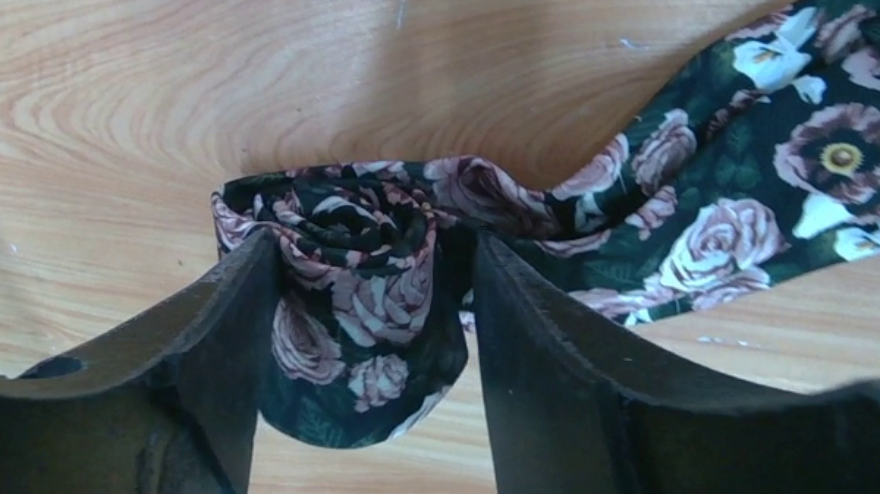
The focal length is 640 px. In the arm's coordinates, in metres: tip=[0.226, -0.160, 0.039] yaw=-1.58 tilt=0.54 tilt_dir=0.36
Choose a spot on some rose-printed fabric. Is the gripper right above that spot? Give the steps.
Rose-printed fabric: pixel (798, 157)
Spot straight below the gripper: (374, 248)
Error right in the picture ≈ 0.092 m
Error up in the picture ≈ 0.025 m
Picture right, in the arm's axes = (cos(yaw), sin(yaw)) = (cos(-1.58), sin(-1.58)) = (-0.009, -1.000)
Picture up, in the arm's axes = (-sin(yaw), cos(yaw)) = (1.000, -0.009)
Move = error right × picture right + error up × picture up = 0.092 × (-0.009, -1.000) + 0.025 × (1.000, -0.009) = (0.024, -0.092) m
Target = tip + move = (0.226, -0.160) + (0.024, -0.092) = (0.250, -0.252) m
Length of the move = √(0.024² + (-0.092)²) = 0.095 m
Lined up (within 0.02 m)? 0.095 ≥ 0.02, so no
